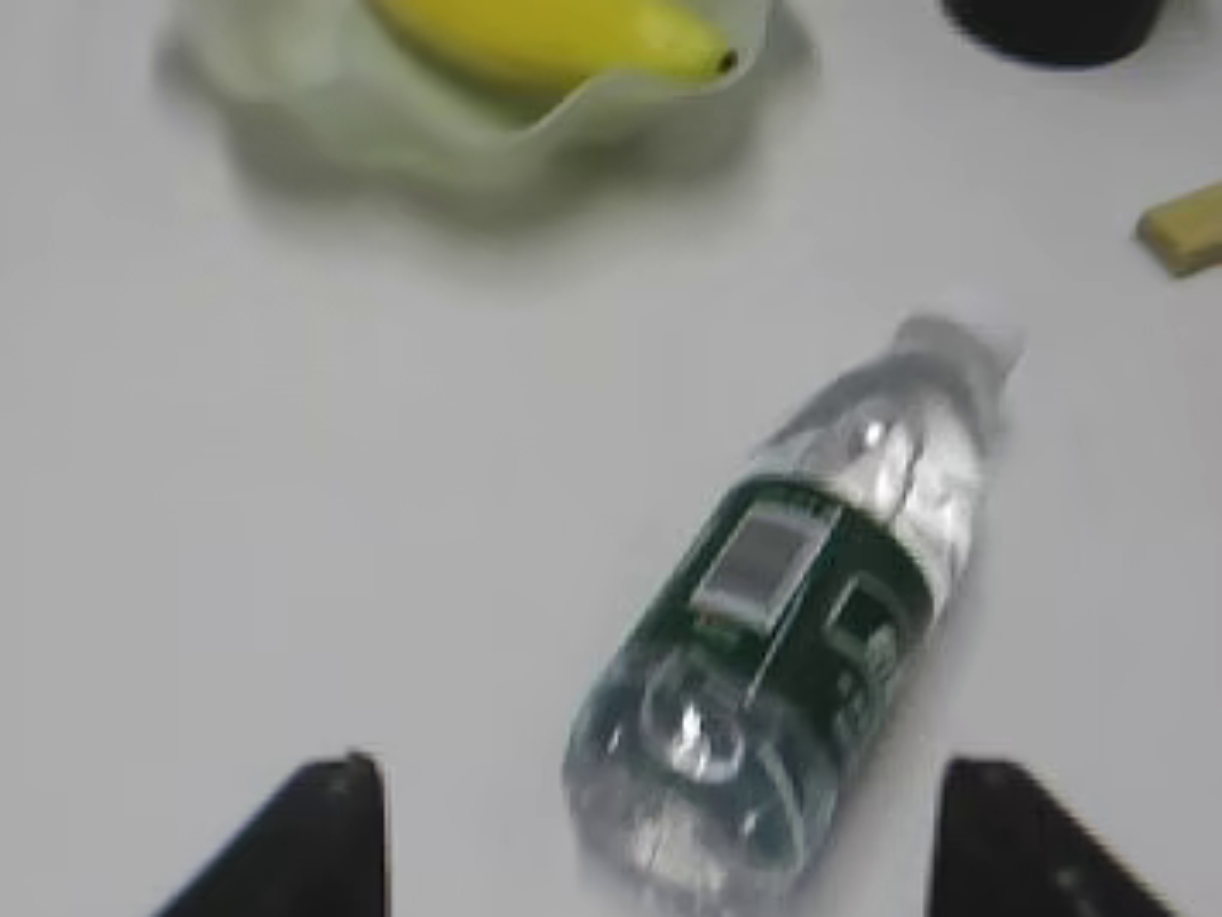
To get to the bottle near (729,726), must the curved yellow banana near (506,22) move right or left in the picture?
right

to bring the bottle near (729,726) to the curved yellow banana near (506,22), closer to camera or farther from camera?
farther

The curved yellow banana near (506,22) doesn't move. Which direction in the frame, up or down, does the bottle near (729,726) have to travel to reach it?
up

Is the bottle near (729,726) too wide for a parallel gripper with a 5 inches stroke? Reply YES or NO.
NO

